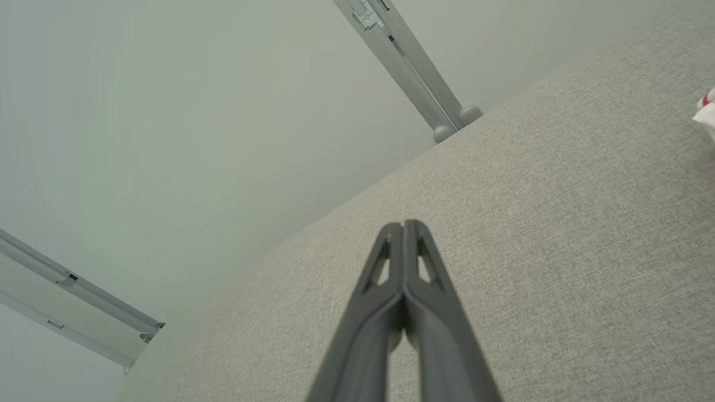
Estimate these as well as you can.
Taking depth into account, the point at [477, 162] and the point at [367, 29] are 417 millimeters apart.
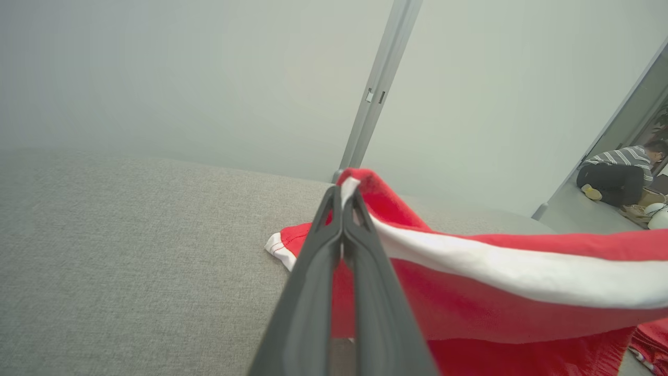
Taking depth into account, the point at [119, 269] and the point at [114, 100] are 532 millimeters apart.
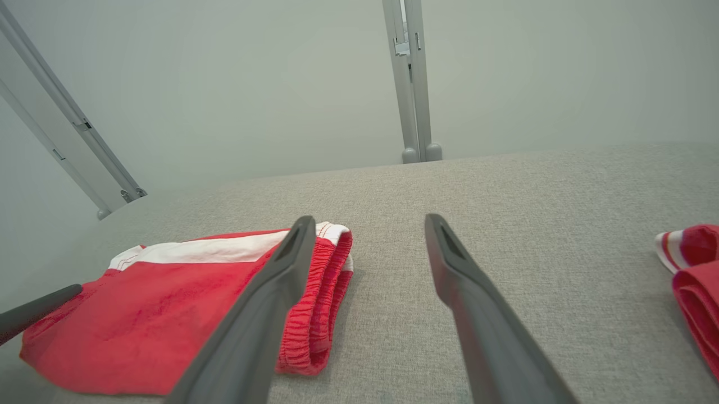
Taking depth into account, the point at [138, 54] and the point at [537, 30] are 927 millimeters apart.
